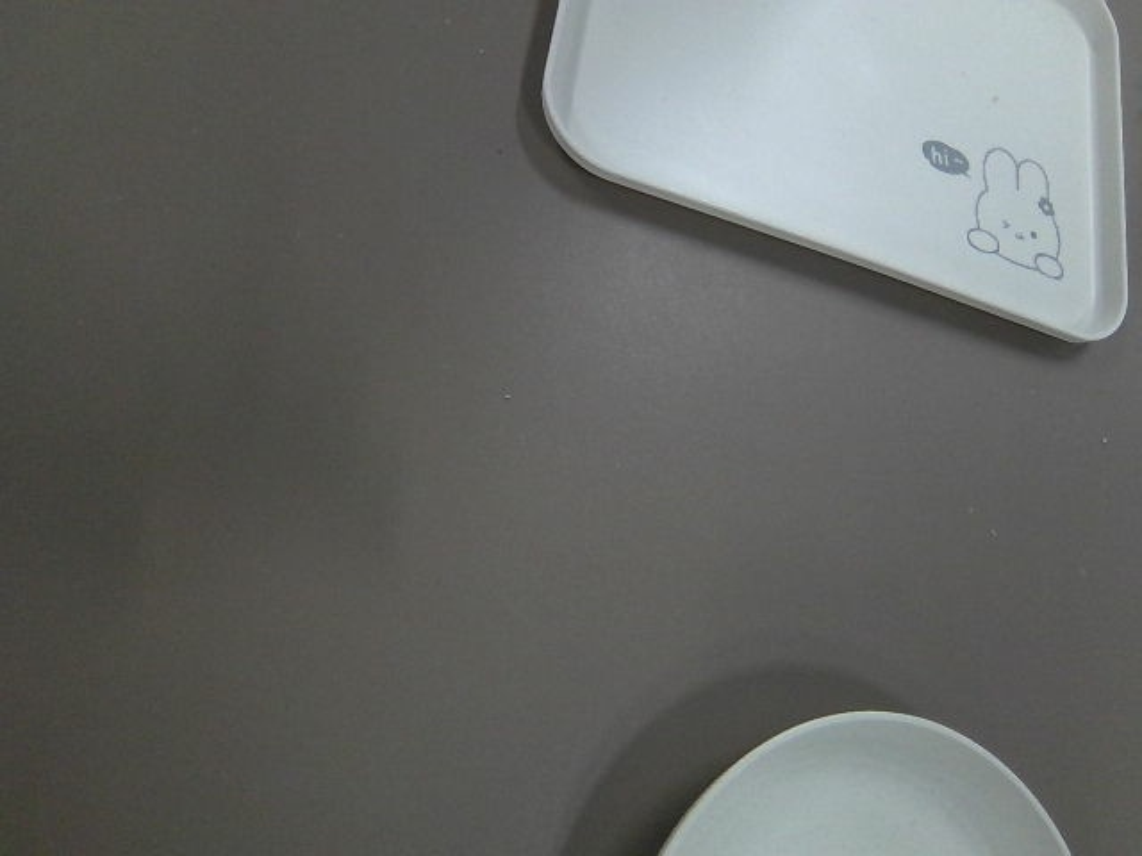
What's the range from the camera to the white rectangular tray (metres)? 0.408
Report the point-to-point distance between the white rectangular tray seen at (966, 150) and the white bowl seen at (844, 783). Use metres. 0.303
